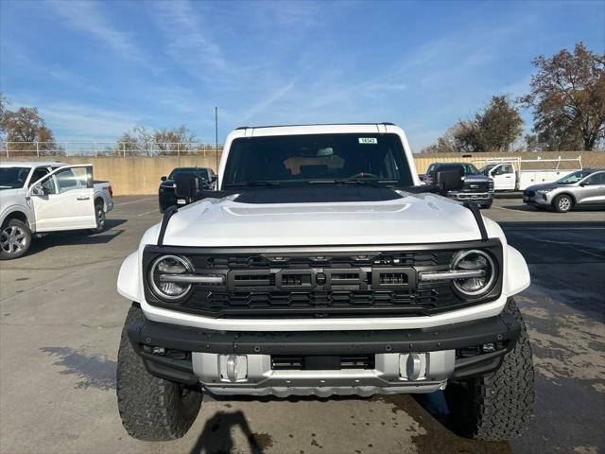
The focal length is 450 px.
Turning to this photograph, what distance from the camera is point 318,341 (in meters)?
2.06

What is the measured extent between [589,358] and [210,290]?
333 centimetres

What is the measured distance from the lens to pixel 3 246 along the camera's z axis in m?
8.46

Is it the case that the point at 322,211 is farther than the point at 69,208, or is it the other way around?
the point at 69,208

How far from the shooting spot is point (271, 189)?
3432 millimetres

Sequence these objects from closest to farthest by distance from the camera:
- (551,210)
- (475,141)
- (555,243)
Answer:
(555,243) → (551,210) → (475,141)

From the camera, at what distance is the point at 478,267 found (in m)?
2.19

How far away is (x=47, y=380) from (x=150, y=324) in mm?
1940

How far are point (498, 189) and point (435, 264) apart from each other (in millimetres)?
22117

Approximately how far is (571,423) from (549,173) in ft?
72.3

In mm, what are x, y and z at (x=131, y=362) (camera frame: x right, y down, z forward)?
(-944, 751, 2473)

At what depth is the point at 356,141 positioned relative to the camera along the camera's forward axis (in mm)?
3914

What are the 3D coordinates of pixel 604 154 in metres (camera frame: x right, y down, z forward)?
(23.11, -5.53, 34.19)

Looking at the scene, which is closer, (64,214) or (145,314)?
(145,314)

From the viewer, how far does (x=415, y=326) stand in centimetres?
210

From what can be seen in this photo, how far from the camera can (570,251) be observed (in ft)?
27.3

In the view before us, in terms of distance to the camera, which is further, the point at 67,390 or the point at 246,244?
the point at 67,390

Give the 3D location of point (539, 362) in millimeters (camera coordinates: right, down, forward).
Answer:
(1941, 1112, 3662)

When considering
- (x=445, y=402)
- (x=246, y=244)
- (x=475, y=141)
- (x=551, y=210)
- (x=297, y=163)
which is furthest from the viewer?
(x=475, y=141)

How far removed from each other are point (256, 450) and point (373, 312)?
1.19m

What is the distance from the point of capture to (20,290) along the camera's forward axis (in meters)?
6.30

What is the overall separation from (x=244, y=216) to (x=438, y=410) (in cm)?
187

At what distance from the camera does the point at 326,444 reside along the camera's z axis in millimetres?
2648
